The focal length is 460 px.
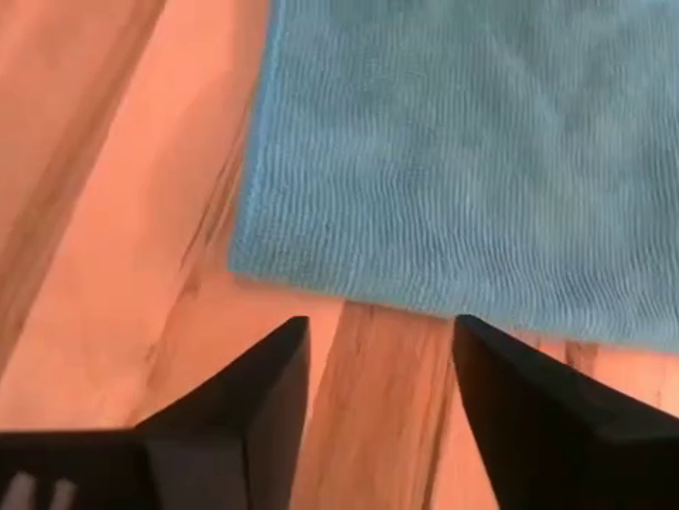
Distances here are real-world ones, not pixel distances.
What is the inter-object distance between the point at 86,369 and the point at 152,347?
19 mm

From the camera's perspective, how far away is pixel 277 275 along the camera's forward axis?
0.460 ft

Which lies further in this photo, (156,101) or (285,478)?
(156,101)

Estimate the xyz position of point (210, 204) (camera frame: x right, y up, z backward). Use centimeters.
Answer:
(-4.1, 1.6, -14.5)

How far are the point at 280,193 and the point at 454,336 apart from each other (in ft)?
0.23

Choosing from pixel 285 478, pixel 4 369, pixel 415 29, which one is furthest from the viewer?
pixel 415 29

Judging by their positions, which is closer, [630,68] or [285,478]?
[285,478]

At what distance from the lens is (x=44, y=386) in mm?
128

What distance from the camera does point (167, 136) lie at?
0.15m

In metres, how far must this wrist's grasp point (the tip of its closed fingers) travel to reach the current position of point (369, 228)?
0.05

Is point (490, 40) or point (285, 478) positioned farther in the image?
point (490, 40)

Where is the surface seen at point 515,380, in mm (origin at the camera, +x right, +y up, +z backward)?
(29, -21, -75)

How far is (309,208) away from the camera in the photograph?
0.15m

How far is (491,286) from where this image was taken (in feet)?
0.49

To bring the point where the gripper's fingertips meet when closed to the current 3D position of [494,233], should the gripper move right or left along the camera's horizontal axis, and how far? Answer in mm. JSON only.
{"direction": "right", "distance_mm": 41}

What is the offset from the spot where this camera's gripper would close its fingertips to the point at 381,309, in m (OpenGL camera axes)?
(0.002, 0.002, -0.037)

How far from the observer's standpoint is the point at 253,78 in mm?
155

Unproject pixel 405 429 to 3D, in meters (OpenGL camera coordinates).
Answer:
(0.020, -0.053, -0.139)

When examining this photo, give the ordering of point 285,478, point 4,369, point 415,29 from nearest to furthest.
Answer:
point 285,478, point 4,369, point 415,29

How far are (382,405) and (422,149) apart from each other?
85mm

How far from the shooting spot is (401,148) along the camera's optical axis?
15.6 centimetres

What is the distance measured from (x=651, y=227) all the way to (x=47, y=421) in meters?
0.20

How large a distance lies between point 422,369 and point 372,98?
0.09 metres

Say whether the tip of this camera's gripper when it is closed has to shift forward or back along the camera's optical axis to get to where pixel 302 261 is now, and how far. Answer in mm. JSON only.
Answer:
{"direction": "forward", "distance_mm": 33}

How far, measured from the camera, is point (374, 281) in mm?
144

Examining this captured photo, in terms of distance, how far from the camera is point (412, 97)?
0.527 ft

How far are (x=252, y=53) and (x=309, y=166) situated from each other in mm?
46
